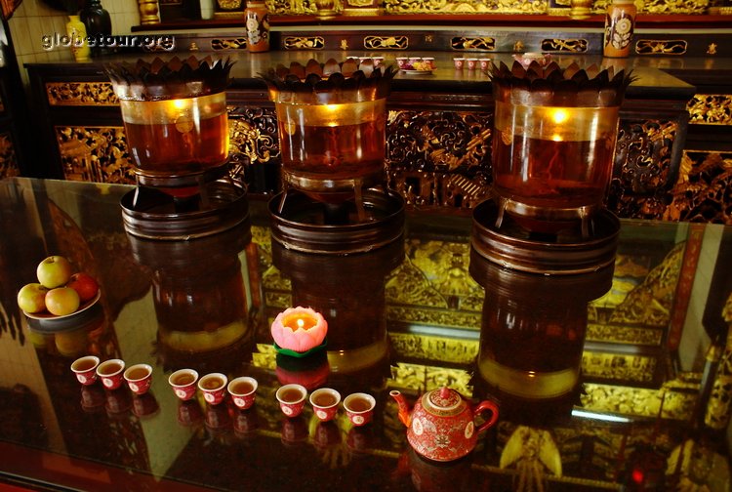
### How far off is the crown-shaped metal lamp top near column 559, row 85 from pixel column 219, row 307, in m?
Roughly 0.90 m

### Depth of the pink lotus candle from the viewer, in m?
Roughly 1.77 m

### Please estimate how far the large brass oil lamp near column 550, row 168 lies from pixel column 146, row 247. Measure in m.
Roughly 1.06 m

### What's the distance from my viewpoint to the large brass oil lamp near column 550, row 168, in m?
Roughly 2.03 m

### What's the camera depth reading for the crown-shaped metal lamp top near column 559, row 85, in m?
Roughly 1.94 m

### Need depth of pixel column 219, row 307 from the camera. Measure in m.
Roughly 2.01 m

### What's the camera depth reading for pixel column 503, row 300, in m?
Roughly 1.99 m

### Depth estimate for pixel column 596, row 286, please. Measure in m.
Roughly 2.05 m

